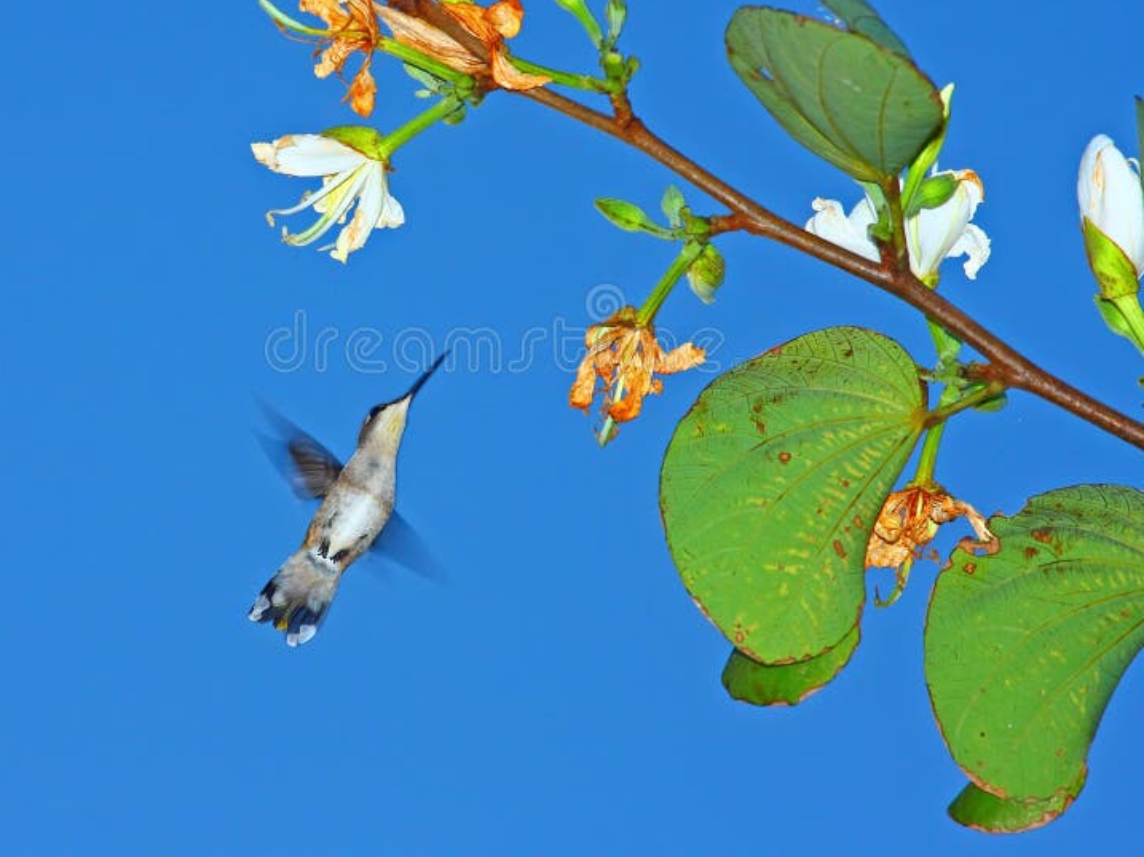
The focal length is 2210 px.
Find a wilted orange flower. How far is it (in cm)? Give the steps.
Location: (481, 29)
Edge pixels: (378, 13), (548, 78)
Span in pixels = sqrt((548 - 378)^2 + (78 - 13)^2) = 182 px
Real span ≈ 5.1 cm
Depth = focal length * real span / span in pixels = 2210 * 5.1 / 182 = 61.9 cm
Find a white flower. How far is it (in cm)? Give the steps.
Location: (918, 230)
Edge pixels: (806, 227), (983, 230)
Span in pixels = sqrt((983 - 806)^2 + (230 - 227)^2) = 177 px
Real span ≈ 5.8 cm
Depth = focal length * real span / span in pixels = 2210 * 5.8 / 177 = 72.4 cm
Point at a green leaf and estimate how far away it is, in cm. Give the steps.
Location: (788, 487)
Edge pixels: (734, 643), (849, 327)
Span in pixels = sqrt((849 - 734)^2 + (643 - 327)^2) = 336 px
Real span ≈ 10.0 cm
Depth = focal length * real span / span in pixels = 2210 * 10.0 / 336 = 65.8 cm
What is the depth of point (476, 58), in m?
0.626
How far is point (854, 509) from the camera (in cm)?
65.8
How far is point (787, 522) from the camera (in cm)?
65.6
